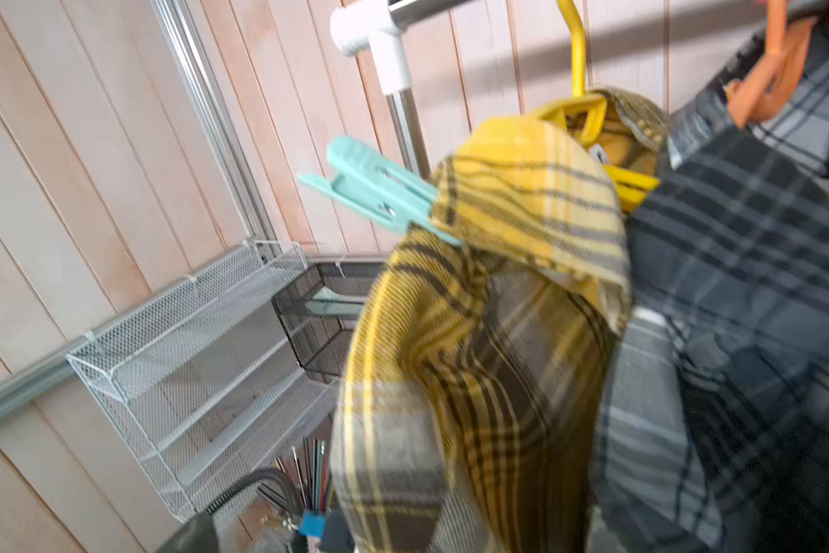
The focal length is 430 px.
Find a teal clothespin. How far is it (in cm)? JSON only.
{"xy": [373, 193], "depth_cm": 16.7}
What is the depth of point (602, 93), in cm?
21.9
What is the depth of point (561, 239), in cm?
14.5
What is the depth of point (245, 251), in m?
0.774
